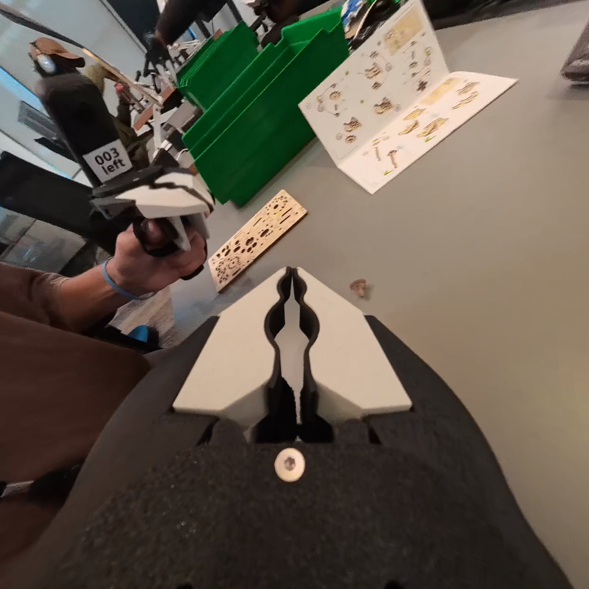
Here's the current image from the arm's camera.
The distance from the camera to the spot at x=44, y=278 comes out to 35 centimetres.
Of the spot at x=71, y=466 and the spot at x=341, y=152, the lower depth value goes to the spot at x=71, y=466.
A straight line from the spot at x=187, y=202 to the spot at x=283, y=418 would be 19 centimetres long.
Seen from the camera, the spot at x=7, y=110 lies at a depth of 340 centimetres.
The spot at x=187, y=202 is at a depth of 19 centimetres.
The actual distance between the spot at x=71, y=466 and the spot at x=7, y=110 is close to 559 centimetres.
